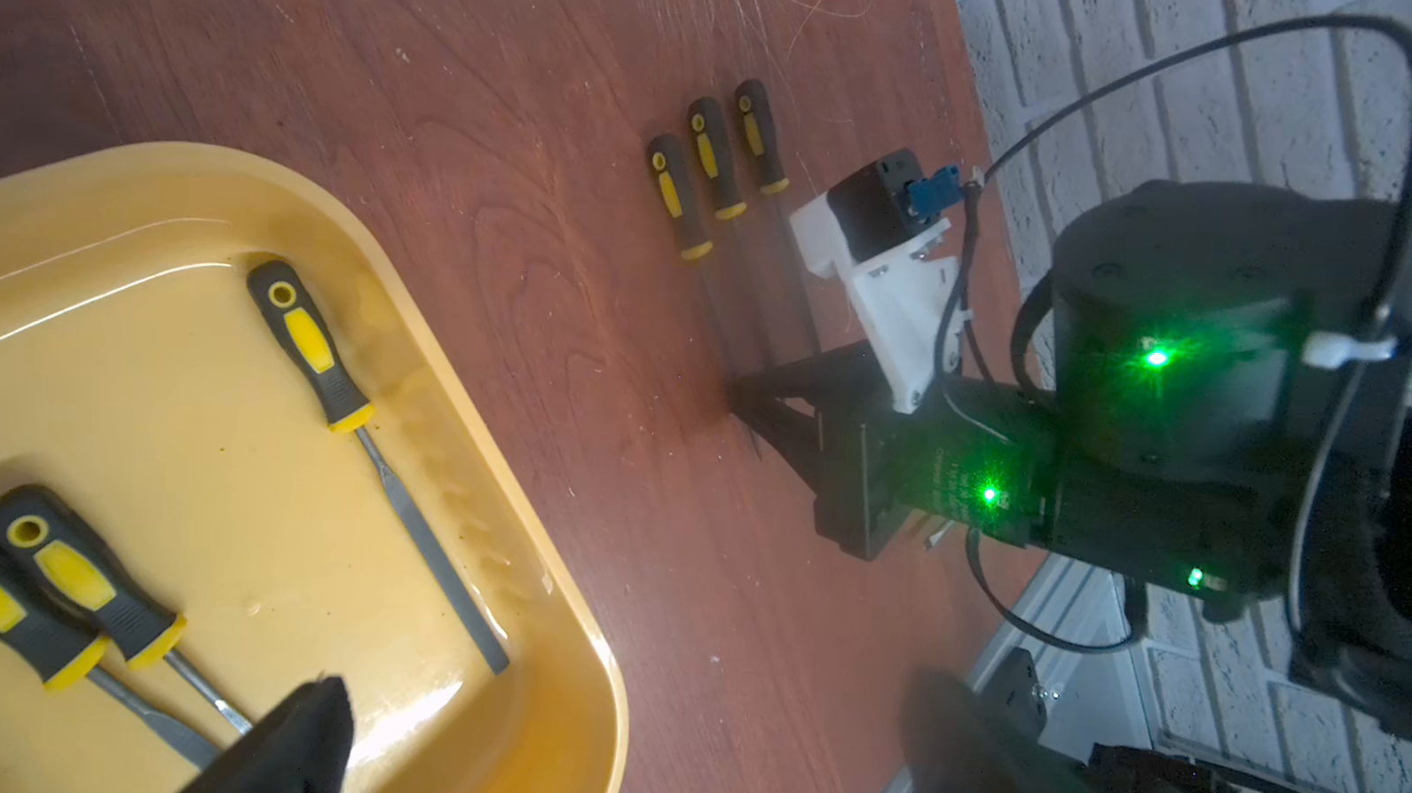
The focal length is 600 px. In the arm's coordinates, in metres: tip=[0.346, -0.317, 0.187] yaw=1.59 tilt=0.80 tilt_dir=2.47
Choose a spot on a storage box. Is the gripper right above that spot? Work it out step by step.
Storage box: at (161, 382)
Spot straight below the gripper: (396, 536)
Gap right in the picture ≈ -0.078 m
Gap up in the picture ≈ 0.055 m
Picture right, in the arm's axes = (cos(yaw), sin(yaw)) = (cos(1.59), sin(1.59)) = (-0.019, 1.000)
Picture up, in the arm's axes = (-sin(yaw), cos(yaw)) = (-1.000, -0.019)
Move = gap right × picture right + gap up × picture up = -0.078 × (-0.019, 1.000) + 0.055 × (-1.000, -0.019) = (-0.054, -0.079) m
Target = tip + move = (0.346, -0.317) + (-0.054, -0.079) = (0.292, -0.396) m
Length of the move = √((-0.054)² + (-0.079)²) = 0.096 m
Lined up (within 0.02 m)? 0.096 ≥ 0.02, so no
